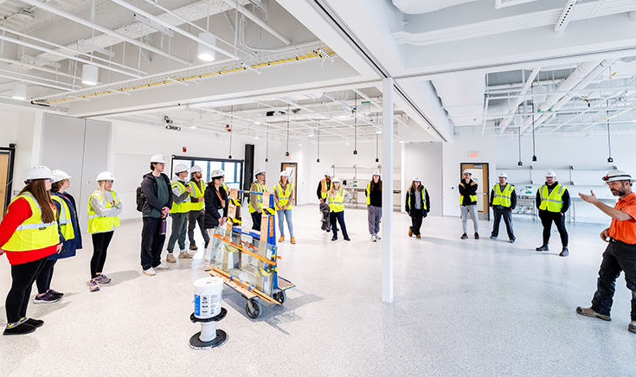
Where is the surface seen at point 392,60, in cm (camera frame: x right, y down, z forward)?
(79, -136, 293)

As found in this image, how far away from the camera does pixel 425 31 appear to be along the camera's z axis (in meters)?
2.90

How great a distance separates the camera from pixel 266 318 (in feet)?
8.95

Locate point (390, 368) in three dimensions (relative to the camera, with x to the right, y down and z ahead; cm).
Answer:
(52, 129, 204)

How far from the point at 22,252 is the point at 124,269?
1865 millimetres

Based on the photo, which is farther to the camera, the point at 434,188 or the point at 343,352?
the point at 434,188

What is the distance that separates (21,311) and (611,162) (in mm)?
13480

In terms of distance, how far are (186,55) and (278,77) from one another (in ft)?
5.52

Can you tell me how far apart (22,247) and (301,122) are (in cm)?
745

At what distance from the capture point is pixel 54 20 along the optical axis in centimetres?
385

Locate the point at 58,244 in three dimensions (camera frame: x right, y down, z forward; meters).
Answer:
(-2.43, 0.52, 2.70)

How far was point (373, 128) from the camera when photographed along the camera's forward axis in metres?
10.3

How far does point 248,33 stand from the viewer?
3.88 meters

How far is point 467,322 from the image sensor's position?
106 inches

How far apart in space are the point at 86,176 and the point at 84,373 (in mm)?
6248

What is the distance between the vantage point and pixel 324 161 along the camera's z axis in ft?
44.7

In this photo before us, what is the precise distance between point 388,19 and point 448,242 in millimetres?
4822

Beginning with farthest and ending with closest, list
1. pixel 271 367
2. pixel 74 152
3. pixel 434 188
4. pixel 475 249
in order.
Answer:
1. pixel 434 188
2. pixel 74 152
3. pixel 475 249
4. pixel 271 367

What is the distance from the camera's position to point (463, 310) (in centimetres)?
292

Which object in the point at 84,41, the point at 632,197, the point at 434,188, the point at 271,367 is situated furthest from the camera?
the point at 434,188

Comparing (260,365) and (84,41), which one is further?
(84,41)

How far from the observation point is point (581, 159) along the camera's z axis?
9.17 m

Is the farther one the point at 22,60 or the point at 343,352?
the point at 22,60
